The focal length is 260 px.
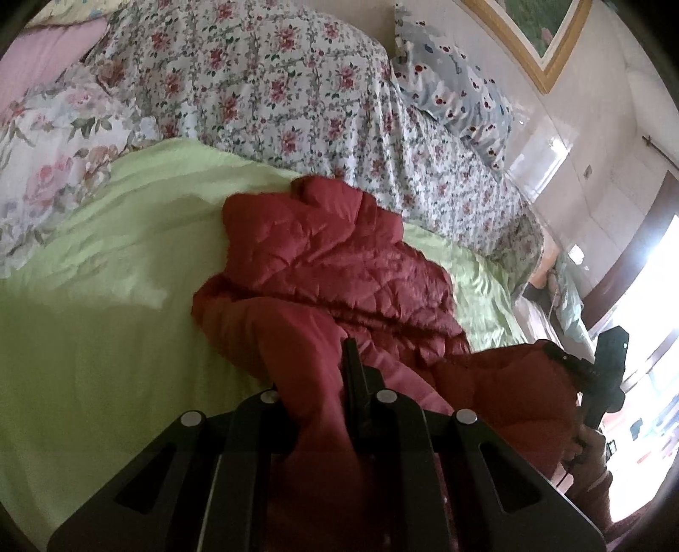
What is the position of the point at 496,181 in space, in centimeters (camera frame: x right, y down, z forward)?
(60.0, -33.8, 74.3)

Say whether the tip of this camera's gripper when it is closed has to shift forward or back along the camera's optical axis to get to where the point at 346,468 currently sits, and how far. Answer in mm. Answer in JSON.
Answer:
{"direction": "back", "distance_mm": 63}

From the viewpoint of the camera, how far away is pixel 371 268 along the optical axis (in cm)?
38.1

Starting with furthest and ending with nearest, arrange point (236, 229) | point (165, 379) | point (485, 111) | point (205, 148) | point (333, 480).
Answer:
point (485, 111)
point (205, 148)
point (236, 229)
point (165, 379)
point (333, 480)

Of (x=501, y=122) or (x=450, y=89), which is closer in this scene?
(x=450, y=89)

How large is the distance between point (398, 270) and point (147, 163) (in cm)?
47.6

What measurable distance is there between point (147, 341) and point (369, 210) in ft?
1.48

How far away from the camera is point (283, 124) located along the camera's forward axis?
1.521 feet

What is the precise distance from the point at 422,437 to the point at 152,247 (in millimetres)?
365

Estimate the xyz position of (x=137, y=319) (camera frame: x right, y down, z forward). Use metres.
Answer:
(-0.210, 0.047, 0.231)

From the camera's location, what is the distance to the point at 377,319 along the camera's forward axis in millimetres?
361

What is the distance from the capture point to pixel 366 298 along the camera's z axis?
0.34 m

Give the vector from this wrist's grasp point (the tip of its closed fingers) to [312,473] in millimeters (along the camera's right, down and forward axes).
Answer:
(-4, 29, -63)

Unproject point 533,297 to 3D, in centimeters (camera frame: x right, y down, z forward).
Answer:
(121.9, 12.3, 119.2)

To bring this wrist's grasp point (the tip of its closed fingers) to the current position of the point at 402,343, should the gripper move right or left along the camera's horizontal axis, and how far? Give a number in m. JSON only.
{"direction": "right", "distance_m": 0.116}

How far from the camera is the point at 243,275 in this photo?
0.946ft

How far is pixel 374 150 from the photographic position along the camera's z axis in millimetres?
542

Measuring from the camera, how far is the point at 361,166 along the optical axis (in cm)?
57.2

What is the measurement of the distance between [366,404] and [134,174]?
0.47m

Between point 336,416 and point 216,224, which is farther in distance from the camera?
point 216,224

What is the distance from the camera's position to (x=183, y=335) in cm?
25.2

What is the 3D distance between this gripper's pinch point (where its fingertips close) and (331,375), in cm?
3.5

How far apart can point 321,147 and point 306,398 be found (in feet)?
1.77

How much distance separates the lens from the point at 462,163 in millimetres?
661

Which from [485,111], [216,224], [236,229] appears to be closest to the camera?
[236,229]

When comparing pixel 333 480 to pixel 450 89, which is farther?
pixel 450 89
